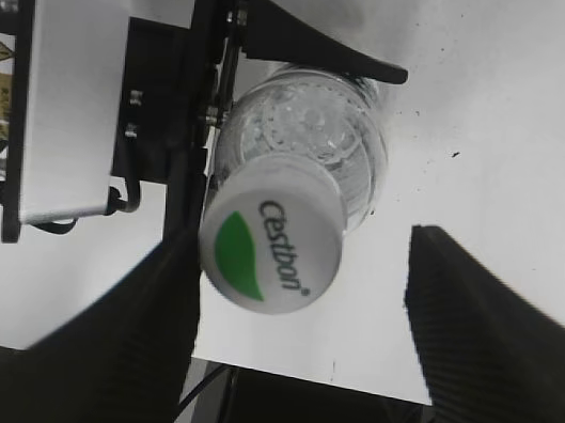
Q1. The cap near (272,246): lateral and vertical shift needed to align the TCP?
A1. 0.7 cm left, 0.9 cm up

